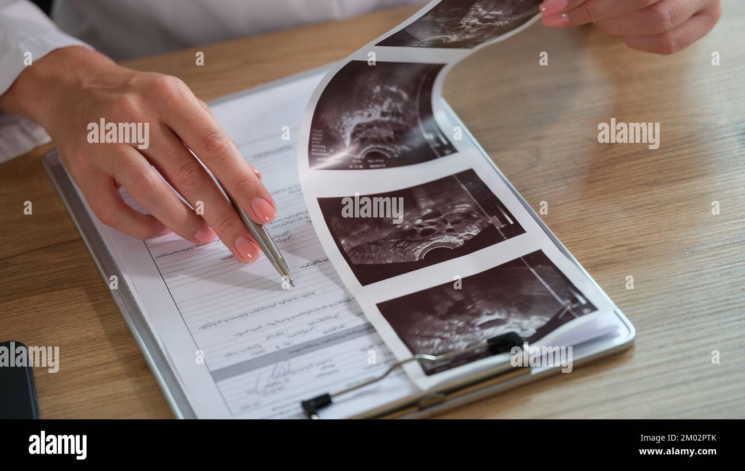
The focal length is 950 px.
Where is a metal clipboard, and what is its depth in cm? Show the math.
Position in the image: (392, 408)
Edges: (92, 256), (628, 346)
Size in the image = sqrt((628 - 92)**2 + (346 - 256)**2) = 544 px
Actual size ~ 27.2 cm
Distance = focal length * actual size / size in the image = 950 * 27.2 / 544 = 47.5 cm
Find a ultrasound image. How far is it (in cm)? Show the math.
Position in the image: (486, 308)
Edges: (394, 329), (576, 288)
Size in the image = sqrt((576 - 394)**2 + (329 - 288)**2) = 187 px
Actual size ~ 9.6 cm
Distance = focal length * actual size / size in the image = 950 * 9.6 / 187 = 48.8 cm
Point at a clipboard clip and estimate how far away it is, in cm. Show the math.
Position in the image: (488, 345)
Edges: (302, 405), (519, 336)
Size in the image = sqrt((519 - 302)**2 + (405 - 336)**2) = 228 px
Actual size ~ 11.2 cm
Distance = focal length * actual size / size in the image = 950 * 11.2 / 228 = 46.7 cm
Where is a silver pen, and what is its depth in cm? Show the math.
Position in the image: (262, 239)
Edges: (215, 179), (294, 284)
Size in the image = sqrt((294 - 215)**2 + (284 - 179)**2) = 131 px
Actual size ~ 7.3 cm
Distance = focal length * actual size / size in the image = 950 * 7.3 / 131 = 52.9 cm
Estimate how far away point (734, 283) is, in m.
0.507
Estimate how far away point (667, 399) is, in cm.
45.8
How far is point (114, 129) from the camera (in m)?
0.561
